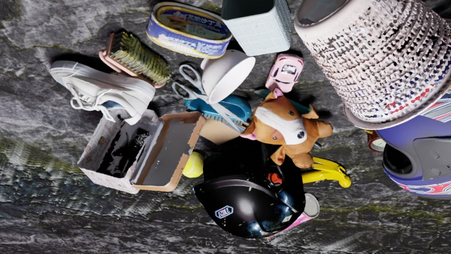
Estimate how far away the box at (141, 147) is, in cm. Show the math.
Edge pixels: (83, 151), (192, 151)
Real size parallel to the image plane ≈ 23.2 cm
Apparent size = 192 − 83 = 109 px
Focal length ≈ 570 px
Depth = focal length × real size / apparent size = 570 × 23.2 / 109 = 121.3 cm
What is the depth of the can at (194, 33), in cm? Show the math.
Edge pixels: (149, 17), (228, 44)
Real size parallel to the image plane ≈ 14.6 cm
Apparent size = √((228 − 149)² + (44 − 17)²) = 83 px
Depth = focal length × real size / apparent size = 570 × 14.6 / 83 = 100.3 cm
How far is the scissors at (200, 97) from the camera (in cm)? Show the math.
Edge pixels: (175, 81), (244, 129)
Real size parallel to the image plane ≈ 16.8 cm
Apparent size = √((244 − 175)² + (129 − 81)²) = 84 px
Depth = focal length × real size / apparent size = 570 × 16.8 / 84 = 114.0 cm
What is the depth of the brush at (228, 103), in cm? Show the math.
Edge pixels: (188, 109), (251, 107)
Real size parallel to the image plane ≈ 13.1 cm
Apparent size = √((251 − 188)² + (109 − 107)²) = 63 px
Depth = focal length × real size / apparent size = 570 × 13.1 / 63 = 118.5 cm
